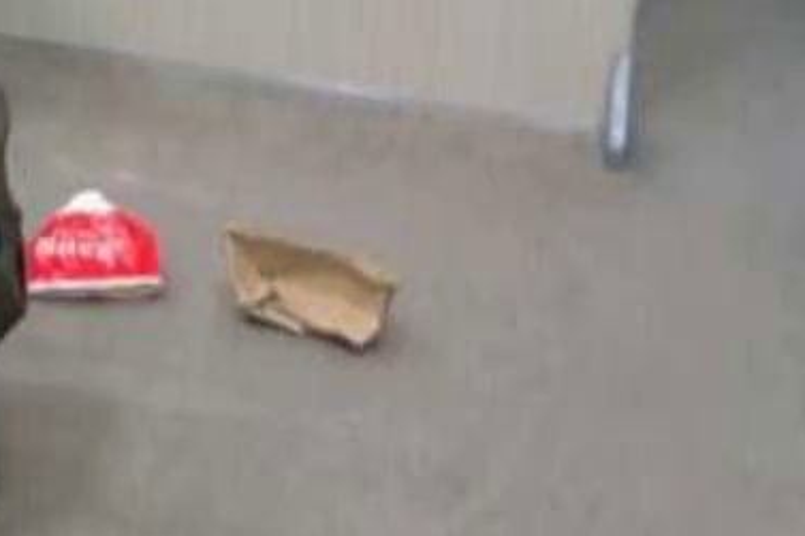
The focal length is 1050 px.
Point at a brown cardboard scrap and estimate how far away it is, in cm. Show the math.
Pixel: (310, 291)
Opposite edges: (229, 269), (388, 311)
Apparent size = √((388 - 229)² + (311 - 269)²) = 164 px
Real size ≈ 18.5 cm
Distance from the camera = focal length × real size / apparent size = 1050 × 18.5 / 164 = 118.4 cm
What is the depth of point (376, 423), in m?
1.049
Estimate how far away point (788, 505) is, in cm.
100.5
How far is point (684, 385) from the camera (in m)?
1.160
